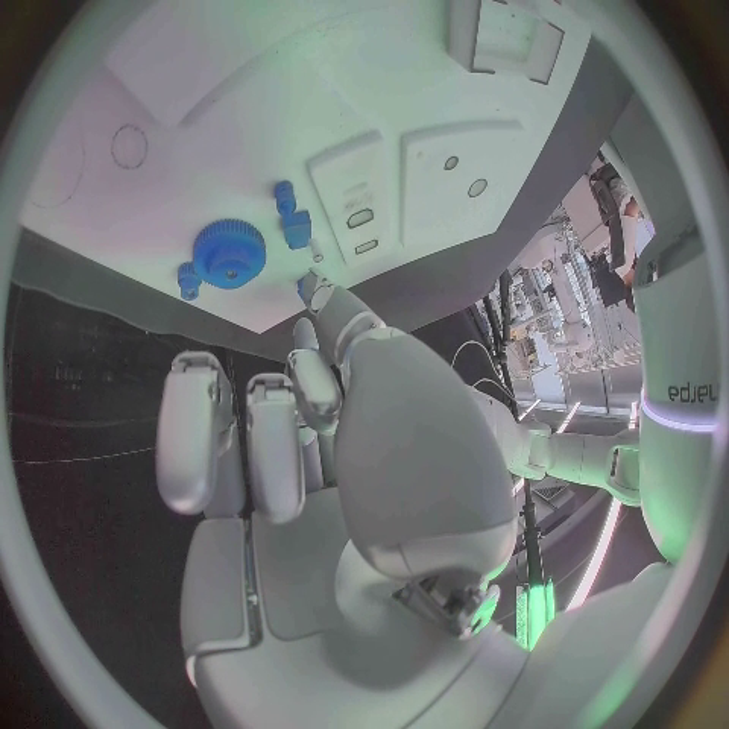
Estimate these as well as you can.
How far is the spot at (331, 175) from me, looking through this camera?
It's about 117 millimeters away.
What is the distance between the camera and the spot at (245, 312)?
Close to 237 millimeters.
Estimate the camera's range to the spot at (389, 173).
Its depth is about 133 millimeters.
I'm trying to figure out how much farther back the spot at (214, 328) is than the spot at (403, 227). Any idea?
Depth difference is 52 millimeters.
How far is the spot at (283, 211) from where the picture was taken?
Approximately 118 millimeters.
What is the true 3D distance from the spot at (214, 328) to the spot at (403, 227)?
Looks like 260 millimeters.
In three-dimensional space, how far apart are the spot at (331, 175) and the spot at (389, 173)?
I'd say 48 millimeters.
